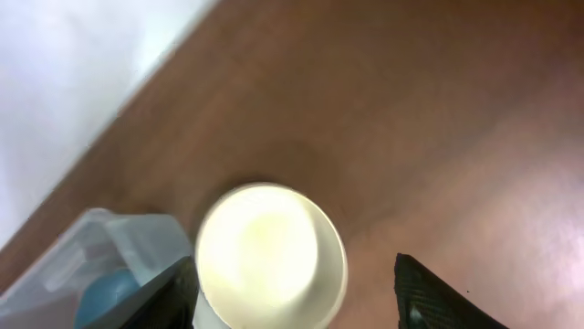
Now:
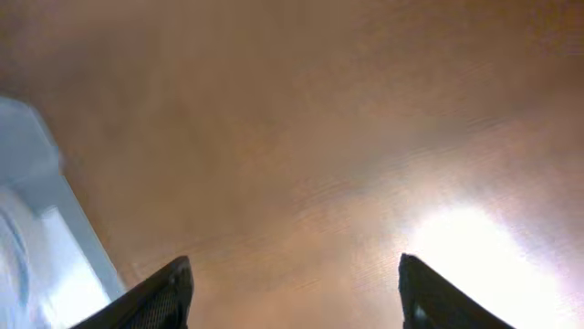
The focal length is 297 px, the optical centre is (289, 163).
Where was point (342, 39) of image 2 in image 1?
[336, 97]
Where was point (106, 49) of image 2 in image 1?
[186, 161]
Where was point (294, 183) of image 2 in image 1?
[335, 214]
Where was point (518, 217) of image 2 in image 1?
[548, 188]
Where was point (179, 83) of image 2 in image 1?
[235, 168]
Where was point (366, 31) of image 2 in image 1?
[352, 84]
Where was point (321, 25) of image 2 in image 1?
[317, 93]
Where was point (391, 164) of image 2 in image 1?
[407, 177]
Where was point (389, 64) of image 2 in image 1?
[378, 101]
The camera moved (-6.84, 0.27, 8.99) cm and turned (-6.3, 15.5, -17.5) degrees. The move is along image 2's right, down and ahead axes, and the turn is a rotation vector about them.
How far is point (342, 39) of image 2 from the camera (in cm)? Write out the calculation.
In image 1: (336, 97)
Lens distortion: small
Corrected for the turn = (336, 97) rotated by (6.3, -15.5, 17.5) degrees = (279, 69)
Disparity in x = 279 − 342 = -63 px
Pixels from centre = 279 − 289 = -10 px
Depth = (focal length × move right − pixels from centre × move ahead) ÷ disparity = (297 × (-6.84) − (-10) × 8.99) ÷ (-63) = (-2031.48 − (-89.9)) ÷ (-63) = -1941.58 ÷ (-63) = 30.8 cm
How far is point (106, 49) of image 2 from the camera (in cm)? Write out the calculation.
In image 1: (186, 161)
Lens distortion: small
Corrected for the turn = (186, 161) rotated by (6.3, -15.5, 17.5) degrees = (95, 76)
Disparity in y = 76 − 49 = 27 px
Pixels from centre = 76 − 163 = -87 px
Depth = (focal length × move down − pixels from centre × move ahead) ÷ disparity = (297 × 0.27 − (-87) × 8.99) ÷ 27 = (80.19 − (-782.13)) ÷ 27 = 862.32 ÷ 27 = 31.9 cm
